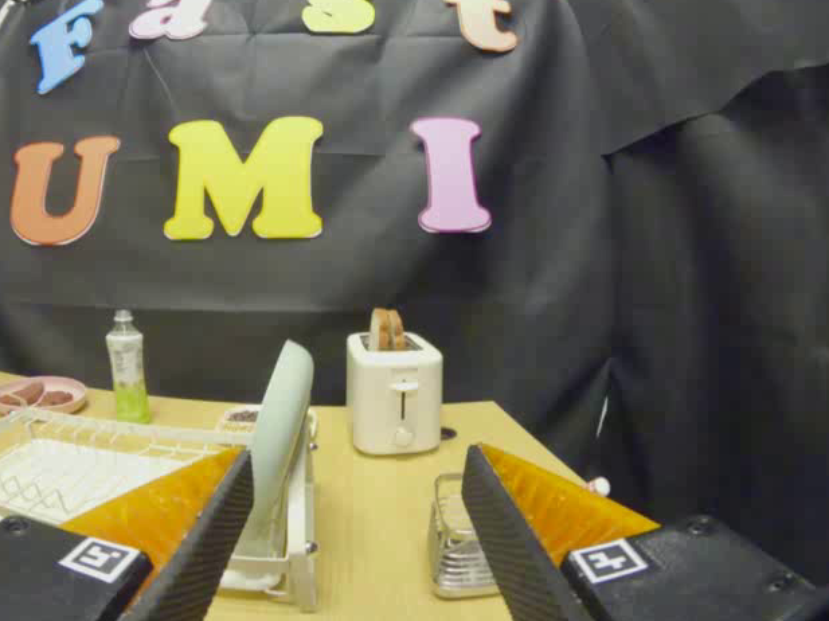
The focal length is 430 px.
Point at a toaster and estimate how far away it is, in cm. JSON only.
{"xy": [394, 393], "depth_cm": 54.5}
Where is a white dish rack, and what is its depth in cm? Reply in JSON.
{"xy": [71, 467], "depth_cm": 37.9}
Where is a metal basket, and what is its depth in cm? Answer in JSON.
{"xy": [454, 553], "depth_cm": 24.6}
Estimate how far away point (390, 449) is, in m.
0.540
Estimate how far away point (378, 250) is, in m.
0.932
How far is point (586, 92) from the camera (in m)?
0.989
